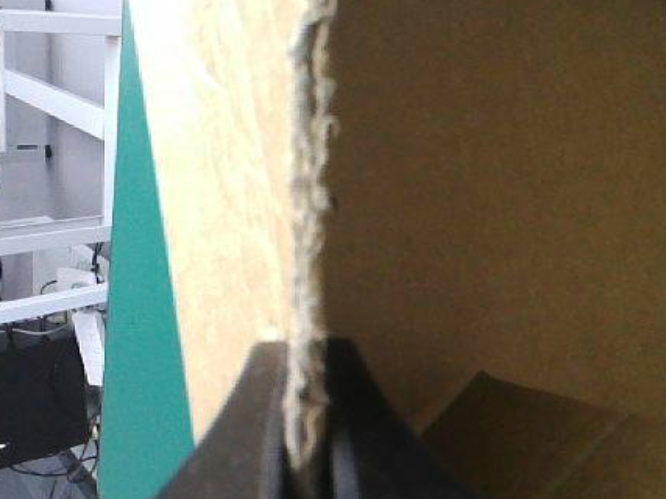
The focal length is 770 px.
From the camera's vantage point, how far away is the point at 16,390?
7.340 feet

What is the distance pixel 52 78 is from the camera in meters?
2.692

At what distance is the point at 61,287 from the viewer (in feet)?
8.093

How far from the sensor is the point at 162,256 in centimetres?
56.4

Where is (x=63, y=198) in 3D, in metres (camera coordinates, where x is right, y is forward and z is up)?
(-0.999, 2.815, 0.188)

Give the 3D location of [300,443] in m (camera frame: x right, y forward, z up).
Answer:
(-0.004, 0.091, -0.022)

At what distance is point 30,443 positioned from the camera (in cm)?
229.0

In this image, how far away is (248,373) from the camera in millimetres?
105

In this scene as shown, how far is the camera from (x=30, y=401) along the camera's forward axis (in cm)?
227.1

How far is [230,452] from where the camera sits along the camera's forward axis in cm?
8.6

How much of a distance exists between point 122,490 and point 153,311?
198 mm

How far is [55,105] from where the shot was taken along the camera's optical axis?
2491 mm

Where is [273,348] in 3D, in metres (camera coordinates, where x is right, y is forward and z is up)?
(-0.009, 0.114, -0.014)
